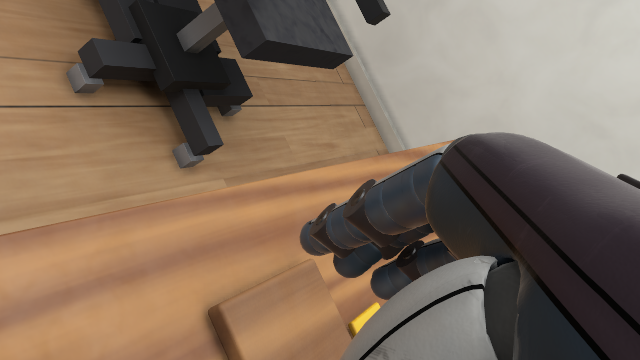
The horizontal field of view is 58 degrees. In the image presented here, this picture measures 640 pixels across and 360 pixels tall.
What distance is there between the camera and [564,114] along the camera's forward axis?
2.70 metres

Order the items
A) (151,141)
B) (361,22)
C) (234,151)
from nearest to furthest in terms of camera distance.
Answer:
(151,141), (234,151), (361,22)

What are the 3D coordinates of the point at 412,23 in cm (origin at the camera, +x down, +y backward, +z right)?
(-81.2, -298.1, 48.0)

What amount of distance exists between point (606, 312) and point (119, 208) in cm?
146.3

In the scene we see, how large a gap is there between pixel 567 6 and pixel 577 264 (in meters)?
2.92

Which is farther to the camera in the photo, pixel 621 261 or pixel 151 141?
pixel 151 141

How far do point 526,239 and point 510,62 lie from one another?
2907 millimetres

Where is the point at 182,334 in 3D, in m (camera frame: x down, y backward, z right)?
(0.117, -0.436, -0.104)

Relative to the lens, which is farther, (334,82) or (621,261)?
(334,82)

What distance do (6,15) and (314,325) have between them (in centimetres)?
127.5

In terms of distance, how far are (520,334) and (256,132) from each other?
2054mm

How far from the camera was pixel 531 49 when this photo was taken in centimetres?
273.1

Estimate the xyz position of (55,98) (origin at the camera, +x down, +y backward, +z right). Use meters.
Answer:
(-0.201, -1.417, -0.652)

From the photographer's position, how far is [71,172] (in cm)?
135.6

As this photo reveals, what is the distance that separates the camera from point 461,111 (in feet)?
9.57

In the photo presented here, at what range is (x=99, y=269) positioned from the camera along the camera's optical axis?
0.40m

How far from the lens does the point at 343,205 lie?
160 millimetres

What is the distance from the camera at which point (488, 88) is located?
284.3 cm

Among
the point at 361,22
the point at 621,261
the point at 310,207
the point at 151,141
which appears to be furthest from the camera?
the point at 361,22

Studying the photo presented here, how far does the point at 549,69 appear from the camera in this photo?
2.71 meters

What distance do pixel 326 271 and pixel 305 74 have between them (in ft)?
6.95

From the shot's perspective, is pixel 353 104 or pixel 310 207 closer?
pixel 310 207

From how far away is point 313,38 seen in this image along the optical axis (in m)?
1.52
